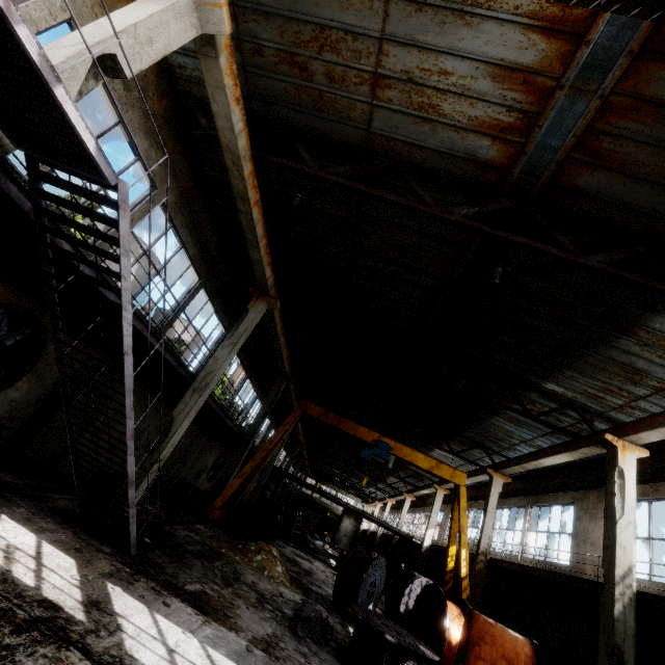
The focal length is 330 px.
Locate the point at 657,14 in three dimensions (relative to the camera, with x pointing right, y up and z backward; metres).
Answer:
(1.10, 1.08, -1.12)

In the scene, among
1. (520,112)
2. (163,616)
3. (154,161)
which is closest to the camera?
(163,616)

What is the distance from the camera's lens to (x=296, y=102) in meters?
7.75

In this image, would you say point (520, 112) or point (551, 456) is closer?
point (520, 112)

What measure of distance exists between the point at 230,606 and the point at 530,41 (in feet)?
38.5

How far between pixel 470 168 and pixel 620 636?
11317 millimetres

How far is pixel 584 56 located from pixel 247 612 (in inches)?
470

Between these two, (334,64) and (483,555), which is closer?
(334,64)

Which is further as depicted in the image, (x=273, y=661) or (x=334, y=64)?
(x=334, y=64)

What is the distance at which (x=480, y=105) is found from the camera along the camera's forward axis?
6363 mm

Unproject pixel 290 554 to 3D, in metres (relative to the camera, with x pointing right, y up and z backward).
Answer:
(-2.29, -12.06, -18.08)

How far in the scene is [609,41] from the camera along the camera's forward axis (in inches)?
199

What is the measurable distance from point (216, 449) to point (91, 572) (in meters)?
17.0

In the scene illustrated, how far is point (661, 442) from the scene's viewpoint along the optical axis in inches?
468

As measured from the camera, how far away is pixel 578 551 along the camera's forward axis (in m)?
13.8

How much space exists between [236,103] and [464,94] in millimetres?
4460

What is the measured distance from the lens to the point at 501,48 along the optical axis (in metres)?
5.60

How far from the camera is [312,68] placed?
702 centimetres

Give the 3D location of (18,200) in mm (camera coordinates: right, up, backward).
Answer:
(-4206, 1773, -4449)

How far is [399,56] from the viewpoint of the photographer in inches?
246

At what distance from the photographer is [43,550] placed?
5195 millimetres

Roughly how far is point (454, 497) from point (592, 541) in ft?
17.8

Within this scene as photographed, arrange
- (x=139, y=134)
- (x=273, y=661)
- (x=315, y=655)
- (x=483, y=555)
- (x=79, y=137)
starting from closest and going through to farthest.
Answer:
(x=79, y=137) → (x=273, y=661) → (x=315, y=655) → (x=139, y=134) → (x=483, y=555)
